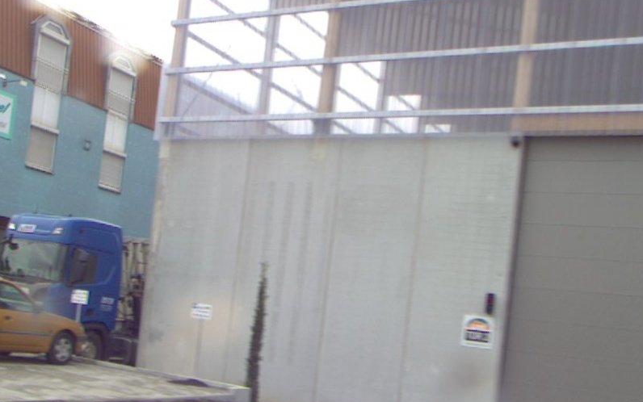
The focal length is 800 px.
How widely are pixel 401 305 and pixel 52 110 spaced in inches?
725

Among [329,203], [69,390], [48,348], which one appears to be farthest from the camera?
[329,203]

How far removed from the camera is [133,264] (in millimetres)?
21510

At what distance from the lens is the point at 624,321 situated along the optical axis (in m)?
14.9

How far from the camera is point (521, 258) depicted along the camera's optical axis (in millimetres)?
15982

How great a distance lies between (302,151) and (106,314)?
6190mm

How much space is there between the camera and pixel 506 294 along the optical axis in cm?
1572

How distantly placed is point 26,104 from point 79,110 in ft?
8.54

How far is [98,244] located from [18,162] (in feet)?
35.6

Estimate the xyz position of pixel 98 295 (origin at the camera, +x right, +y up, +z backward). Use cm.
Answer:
(-542, -219, -1902)

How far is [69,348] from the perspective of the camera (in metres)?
13.9

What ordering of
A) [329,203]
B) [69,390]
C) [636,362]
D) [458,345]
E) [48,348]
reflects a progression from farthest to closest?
[329,203] → [458,345] → [636,362] → [48,348] → [69,390]

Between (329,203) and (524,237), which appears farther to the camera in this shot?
(329,203)

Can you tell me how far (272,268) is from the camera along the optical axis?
1822cm

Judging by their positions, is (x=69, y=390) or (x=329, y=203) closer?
(x=69, y=390)

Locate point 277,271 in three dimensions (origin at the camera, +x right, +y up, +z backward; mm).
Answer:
(-1018, -1561, -18154)

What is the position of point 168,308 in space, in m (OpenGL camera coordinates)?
(-3.80, -2.58, -19.43)

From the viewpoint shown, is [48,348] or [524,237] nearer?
[48,348]

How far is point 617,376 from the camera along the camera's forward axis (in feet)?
48.4

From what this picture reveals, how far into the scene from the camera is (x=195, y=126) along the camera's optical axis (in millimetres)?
19788

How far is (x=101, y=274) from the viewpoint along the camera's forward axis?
19204mm

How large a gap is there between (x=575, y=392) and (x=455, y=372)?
2289 mm

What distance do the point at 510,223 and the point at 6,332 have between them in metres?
9.55
